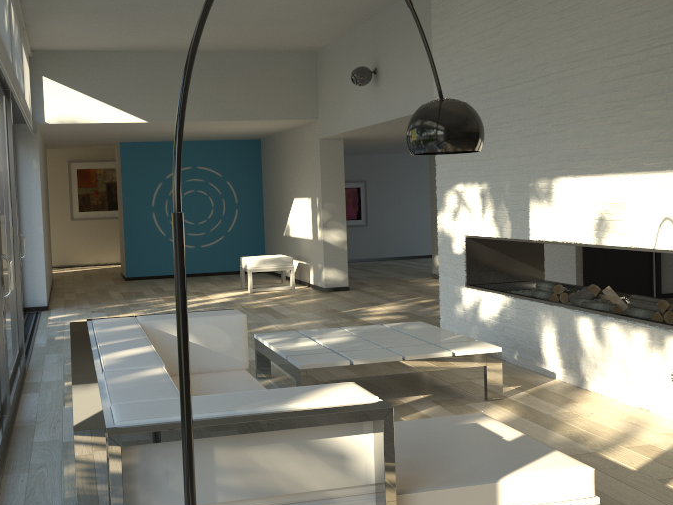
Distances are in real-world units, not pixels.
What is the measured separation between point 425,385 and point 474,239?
168 centimetres

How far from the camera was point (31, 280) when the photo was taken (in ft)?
33.7

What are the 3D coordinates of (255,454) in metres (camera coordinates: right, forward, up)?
(-0.22, 2.43, -0.55)

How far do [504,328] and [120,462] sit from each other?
4.53 meters

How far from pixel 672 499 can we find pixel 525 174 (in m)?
2.89

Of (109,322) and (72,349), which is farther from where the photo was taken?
(109,322)

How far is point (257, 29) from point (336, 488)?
768 cm

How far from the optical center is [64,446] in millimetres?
4486

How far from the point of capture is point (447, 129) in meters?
3.13

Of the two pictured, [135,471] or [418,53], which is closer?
[135,471]

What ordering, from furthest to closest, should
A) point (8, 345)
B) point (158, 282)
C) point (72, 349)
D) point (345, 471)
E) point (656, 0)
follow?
1. point (158, 282)
2. point (8, 345)
3. point (656, 0)
4. point (72, 349)
5. point (345, 471)

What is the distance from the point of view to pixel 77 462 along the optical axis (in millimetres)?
2293

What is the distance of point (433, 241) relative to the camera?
12769mm

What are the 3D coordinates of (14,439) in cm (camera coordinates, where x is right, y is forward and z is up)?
(-171, 464, -99)

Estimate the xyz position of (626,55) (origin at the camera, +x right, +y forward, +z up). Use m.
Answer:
(1.57, 4.89, 1.07)

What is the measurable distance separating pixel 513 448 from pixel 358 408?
78cm

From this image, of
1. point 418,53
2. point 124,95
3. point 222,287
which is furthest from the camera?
point 222,287

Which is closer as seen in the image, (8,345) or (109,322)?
(109,322)

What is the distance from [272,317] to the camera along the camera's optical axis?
9124 millimetres

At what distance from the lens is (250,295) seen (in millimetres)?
11261

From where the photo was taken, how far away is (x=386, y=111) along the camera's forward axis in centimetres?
889

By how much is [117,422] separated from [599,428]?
297cm

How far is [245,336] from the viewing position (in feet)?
14.6
